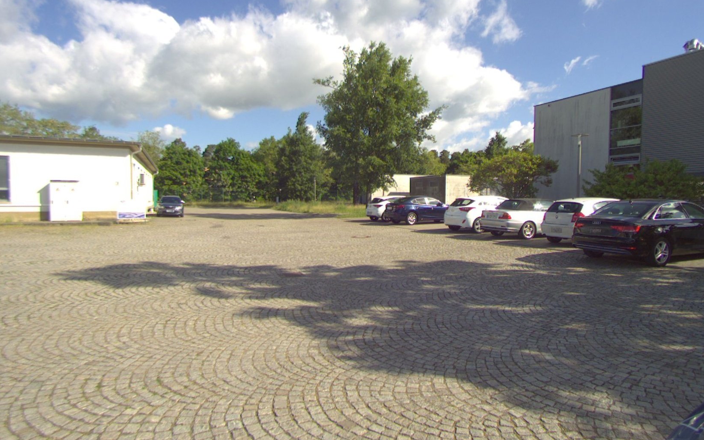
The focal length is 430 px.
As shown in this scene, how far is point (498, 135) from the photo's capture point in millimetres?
77083

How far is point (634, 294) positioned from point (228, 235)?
14.3 m

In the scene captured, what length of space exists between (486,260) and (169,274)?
7387mm

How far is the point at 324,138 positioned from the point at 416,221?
9812 millimetres

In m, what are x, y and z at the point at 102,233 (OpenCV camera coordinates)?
(-10.03, 0.54, 17.16)

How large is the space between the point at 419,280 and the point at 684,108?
2241 cm

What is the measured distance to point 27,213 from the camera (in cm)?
2162

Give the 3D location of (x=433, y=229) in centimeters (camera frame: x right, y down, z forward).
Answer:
(357, 40, 1887)

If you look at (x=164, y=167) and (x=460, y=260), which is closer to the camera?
(x=460, y=260)

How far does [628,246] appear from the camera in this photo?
9.27m

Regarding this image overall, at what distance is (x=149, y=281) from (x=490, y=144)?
7844 centimetres

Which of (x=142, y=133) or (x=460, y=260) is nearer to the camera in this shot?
(x=460, y=260)

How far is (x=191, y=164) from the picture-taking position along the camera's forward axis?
71677 millimetres

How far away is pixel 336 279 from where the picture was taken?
8.78 meters

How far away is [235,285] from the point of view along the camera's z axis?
804 centimetres

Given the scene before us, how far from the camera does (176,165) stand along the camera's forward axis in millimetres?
70865

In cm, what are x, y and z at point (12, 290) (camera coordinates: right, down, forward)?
(-566, 112, 711)

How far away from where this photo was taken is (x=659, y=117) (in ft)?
77.5

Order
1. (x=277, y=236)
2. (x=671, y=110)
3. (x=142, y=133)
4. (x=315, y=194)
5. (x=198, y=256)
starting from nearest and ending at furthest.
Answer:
1. (x=198, y=256)
2. (x=277, y=236)
3. (x=671, y=110)
4. (x=315, y=194)
5. (x=142, y=133)

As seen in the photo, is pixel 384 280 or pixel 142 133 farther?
pixel 142 133

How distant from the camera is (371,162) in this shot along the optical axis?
27.1 m

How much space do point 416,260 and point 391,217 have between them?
36.7 ft

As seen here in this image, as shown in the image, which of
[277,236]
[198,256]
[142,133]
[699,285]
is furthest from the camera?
[142,133]
